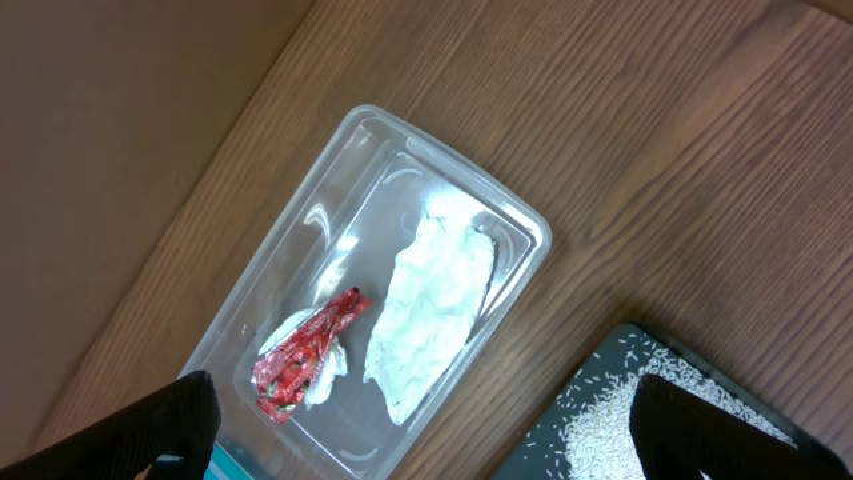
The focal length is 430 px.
Checking alignment with the red wrapper located at (285, 372): does the arm go left or right? Answer in JSON.

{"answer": "left"}

How far away from the viewer does the red wrapper located at (285, 372) sit (cm)? Answer in JSON.

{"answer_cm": 40.1}

